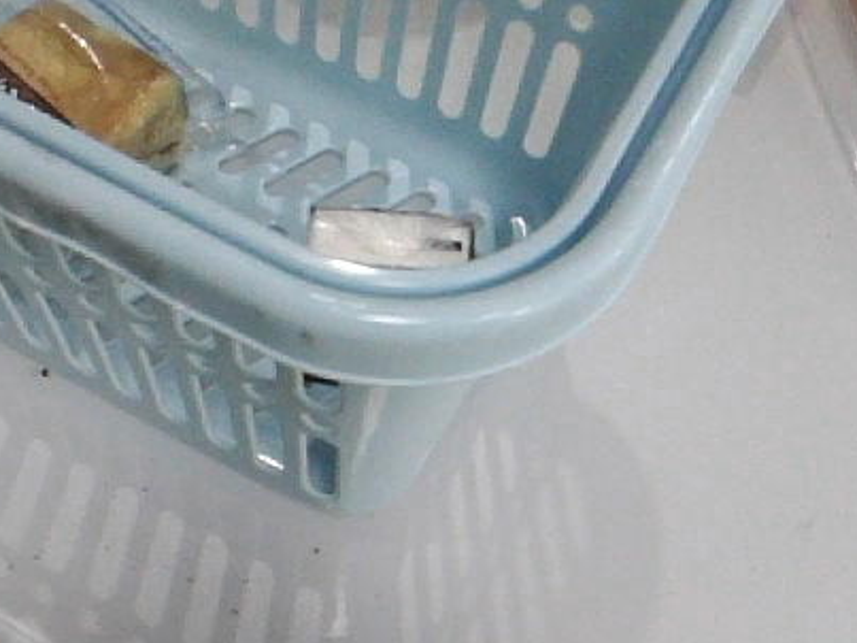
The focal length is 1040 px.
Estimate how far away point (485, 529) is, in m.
0.381
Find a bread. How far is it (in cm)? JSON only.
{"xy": [109, 88], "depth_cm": 39.4}
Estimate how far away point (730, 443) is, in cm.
39.6
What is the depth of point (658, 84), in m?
0.226
